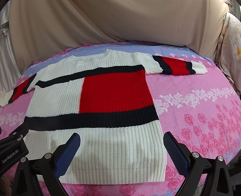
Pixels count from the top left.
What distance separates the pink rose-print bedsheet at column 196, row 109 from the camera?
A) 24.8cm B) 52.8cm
A) 24.8cm
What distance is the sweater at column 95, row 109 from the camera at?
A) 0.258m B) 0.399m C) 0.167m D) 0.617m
A) 0.258m
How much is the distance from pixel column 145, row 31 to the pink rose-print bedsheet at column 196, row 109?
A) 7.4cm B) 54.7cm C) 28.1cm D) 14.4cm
B) 54.7cm
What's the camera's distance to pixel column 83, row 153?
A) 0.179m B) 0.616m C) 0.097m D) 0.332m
A) 0.179m
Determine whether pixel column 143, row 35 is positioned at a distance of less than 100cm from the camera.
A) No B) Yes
B) Yes
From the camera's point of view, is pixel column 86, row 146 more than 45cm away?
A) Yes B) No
B) No
